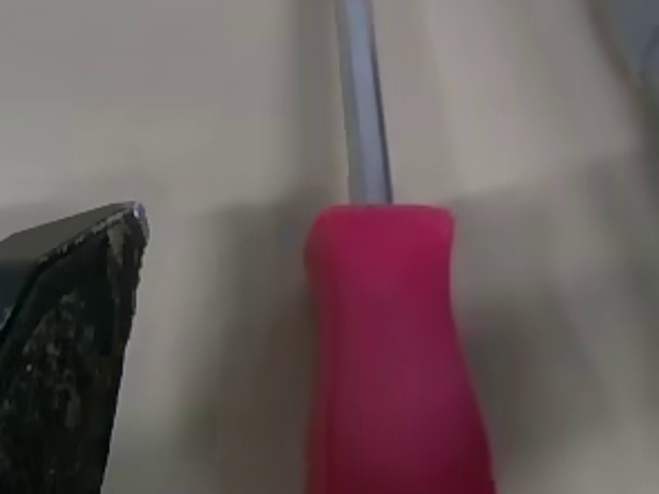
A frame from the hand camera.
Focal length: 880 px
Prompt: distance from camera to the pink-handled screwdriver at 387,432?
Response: 0.092 meters

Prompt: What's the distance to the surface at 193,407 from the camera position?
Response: 0.106 meters

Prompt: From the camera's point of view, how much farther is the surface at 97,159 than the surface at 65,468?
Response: 0.040 meters

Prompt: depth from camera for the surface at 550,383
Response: 0.111 meters

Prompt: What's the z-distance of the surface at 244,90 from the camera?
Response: 0.125 meters

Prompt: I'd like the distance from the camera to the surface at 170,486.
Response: 0.101 meters

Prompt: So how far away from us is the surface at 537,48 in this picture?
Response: 0.135 meters

